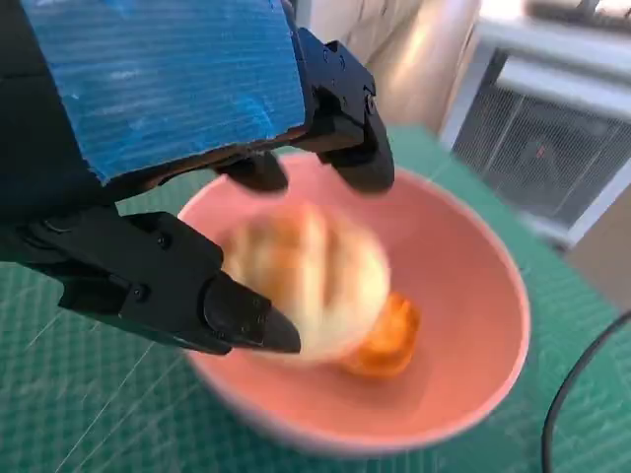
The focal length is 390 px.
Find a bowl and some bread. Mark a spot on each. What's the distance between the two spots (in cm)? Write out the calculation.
Bowl: pixel (455, 268), depth ≈ 26.4 cm
Bread: pixel (385, 354), depth ≈ 23.1 cm
Offset in the image plane ≈ 7.3 cm
Depth offset = 26.4 − 23.1 = 3.3 cm
Total distance = √(offset in the image plane² + depth offset²) = √(7.3² + 3.3²) = 8.0 cm
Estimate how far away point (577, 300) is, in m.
0.348
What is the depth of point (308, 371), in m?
0.242
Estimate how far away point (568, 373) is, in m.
0.289
